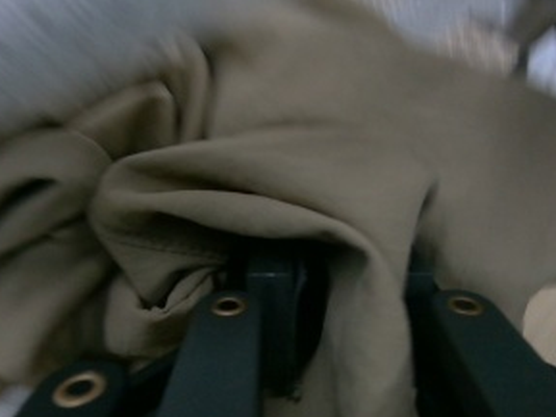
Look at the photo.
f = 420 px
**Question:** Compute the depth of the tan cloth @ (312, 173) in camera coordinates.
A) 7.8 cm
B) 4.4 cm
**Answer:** A

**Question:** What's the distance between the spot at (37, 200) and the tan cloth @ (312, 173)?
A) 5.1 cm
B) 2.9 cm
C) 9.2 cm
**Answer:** A

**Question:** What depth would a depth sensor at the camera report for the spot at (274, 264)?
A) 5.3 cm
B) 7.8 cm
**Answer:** B

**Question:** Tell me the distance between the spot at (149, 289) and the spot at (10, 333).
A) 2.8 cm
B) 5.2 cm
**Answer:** A

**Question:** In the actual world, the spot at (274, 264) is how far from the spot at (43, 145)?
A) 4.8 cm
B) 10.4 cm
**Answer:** A

